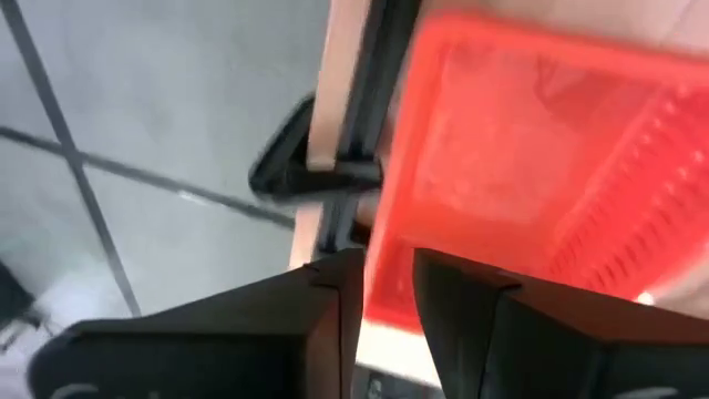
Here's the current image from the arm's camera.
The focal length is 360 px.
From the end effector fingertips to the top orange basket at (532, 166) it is 11.7 centimeters.
